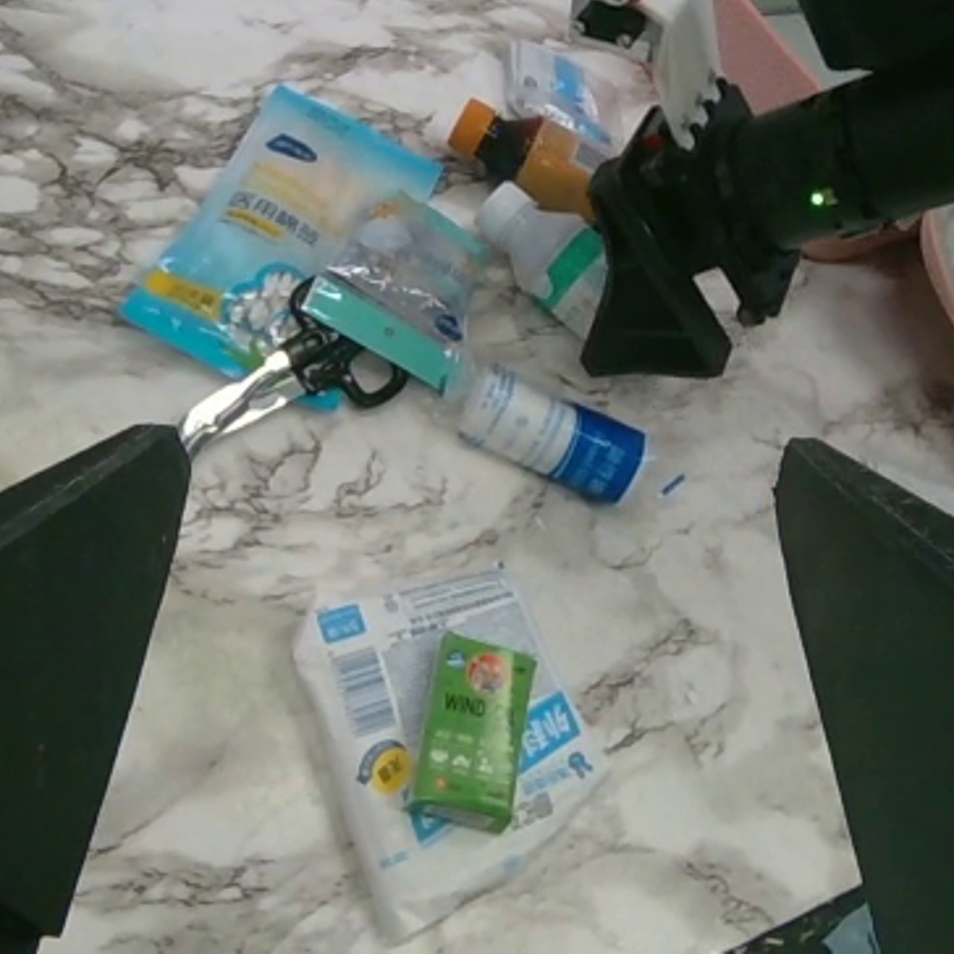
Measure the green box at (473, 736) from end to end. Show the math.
True size ≈ 5.9 cm
Endpoints: (458, 822), (491, 644)
Size in the image = sqrt((491 - 458)^2 + (822 - 644)^2) = 181 px
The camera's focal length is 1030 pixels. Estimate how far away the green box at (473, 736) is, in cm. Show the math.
Distance from the camera = focal length * true size / size in the image = 1030 * 5.9 / 181 = 33.6 cm
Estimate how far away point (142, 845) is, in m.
0.313
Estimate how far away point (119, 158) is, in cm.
46.3
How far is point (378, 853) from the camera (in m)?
0.328
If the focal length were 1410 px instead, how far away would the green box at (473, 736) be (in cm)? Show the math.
Distance from the camera = focal length * true size / size in the image = 1410 * 5.9 / 181 = 46.0 cm
